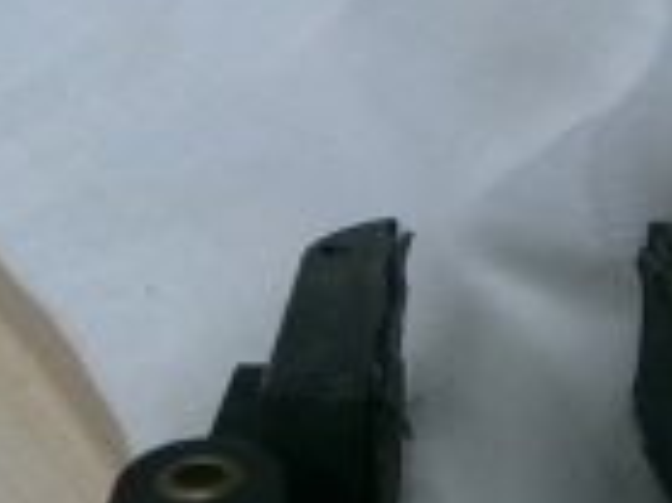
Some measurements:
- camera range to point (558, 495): 9.3 cm
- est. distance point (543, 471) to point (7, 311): 7.0 cm
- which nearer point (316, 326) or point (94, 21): point (316, 326)
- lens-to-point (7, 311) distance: 13.0 cm
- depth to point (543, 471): 9.4 cm
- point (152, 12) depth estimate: 14.0 cm
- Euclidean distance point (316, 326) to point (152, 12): 7.4 cm
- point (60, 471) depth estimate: 12.4 cm
